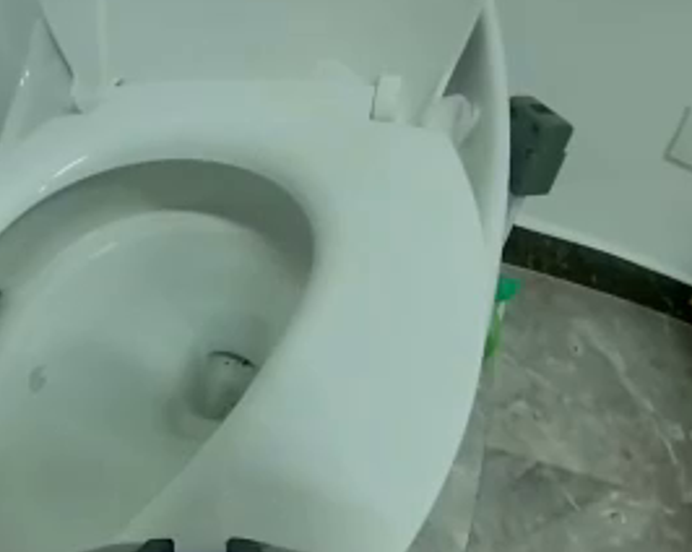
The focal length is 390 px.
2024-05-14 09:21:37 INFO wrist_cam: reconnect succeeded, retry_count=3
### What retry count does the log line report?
A retry count of 3

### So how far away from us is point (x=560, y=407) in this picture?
63.8 centimeters from the camera.

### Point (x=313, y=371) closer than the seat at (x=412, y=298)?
Yes

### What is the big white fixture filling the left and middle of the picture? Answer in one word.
Toilet

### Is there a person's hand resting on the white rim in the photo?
No, there is no hand in view.

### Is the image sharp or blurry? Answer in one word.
Blurry

